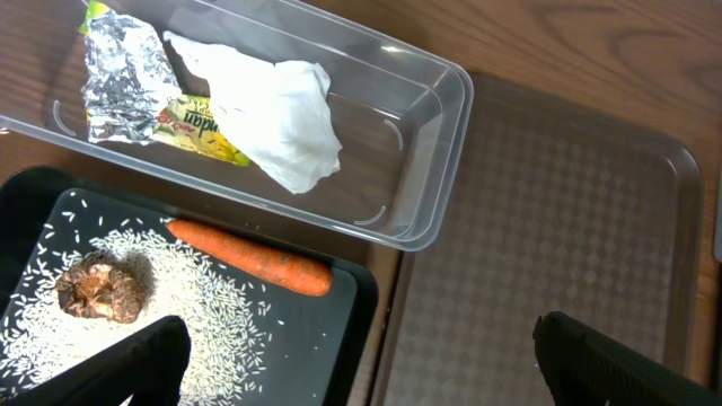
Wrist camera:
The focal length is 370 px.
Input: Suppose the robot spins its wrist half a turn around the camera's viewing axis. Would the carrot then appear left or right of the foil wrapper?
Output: left
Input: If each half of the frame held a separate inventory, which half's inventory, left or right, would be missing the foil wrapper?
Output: right
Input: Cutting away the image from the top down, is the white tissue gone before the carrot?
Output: yes
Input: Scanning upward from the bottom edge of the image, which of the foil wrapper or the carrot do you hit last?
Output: the foil wrapper
